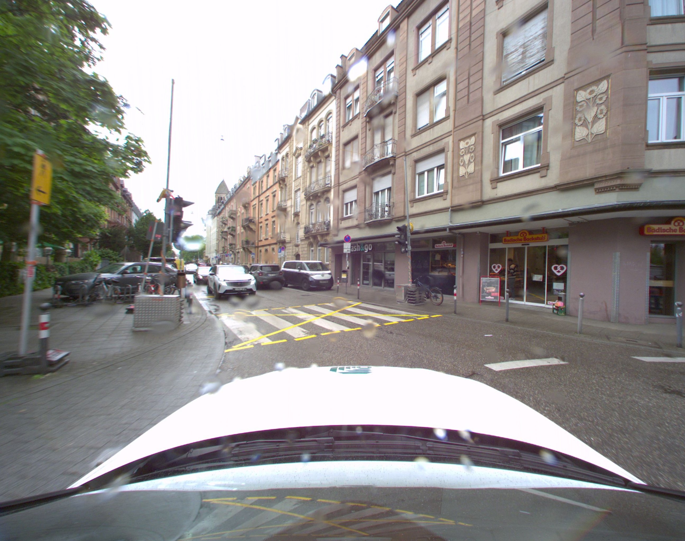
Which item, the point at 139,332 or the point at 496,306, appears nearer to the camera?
the point at 139,332

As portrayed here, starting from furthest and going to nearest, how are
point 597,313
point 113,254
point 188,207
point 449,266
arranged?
point 113,254 > point 449,266 > point 597,313 > point 188,207

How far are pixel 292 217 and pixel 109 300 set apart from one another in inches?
783

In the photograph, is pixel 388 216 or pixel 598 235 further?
pixel 388 216

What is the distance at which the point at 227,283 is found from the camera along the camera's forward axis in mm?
11880

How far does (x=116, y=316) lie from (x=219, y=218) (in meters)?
58.4

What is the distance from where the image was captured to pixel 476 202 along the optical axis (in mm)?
10697

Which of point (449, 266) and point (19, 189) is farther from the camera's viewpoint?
point (449, 266)

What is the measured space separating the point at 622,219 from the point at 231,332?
1109cm

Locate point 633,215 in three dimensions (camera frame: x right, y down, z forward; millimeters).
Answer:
(7902, -1451, 7065)

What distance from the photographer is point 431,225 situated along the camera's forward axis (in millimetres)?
12761

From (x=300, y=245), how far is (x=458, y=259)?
17.8 metres

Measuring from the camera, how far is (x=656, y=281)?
7.56m

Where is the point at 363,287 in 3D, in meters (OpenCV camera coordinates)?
(1.07, 1.19, 17.02)

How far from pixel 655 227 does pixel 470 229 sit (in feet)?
15.6

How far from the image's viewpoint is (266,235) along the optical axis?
117 feet

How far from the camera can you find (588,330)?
6.44 meters

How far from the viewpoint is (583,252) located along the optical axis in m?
7.91

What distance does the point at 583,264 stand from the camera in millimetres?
7921

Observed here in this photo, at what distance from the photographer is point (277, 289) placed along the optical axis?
1709 centimetres

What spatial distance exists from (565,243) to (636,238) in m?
1.68

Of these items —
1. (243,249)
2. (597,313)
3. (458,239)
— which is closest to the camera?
(597,313)

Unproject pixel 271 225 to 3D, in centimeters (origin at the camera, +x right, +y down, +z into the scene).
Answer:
(-988, -564, 3342)
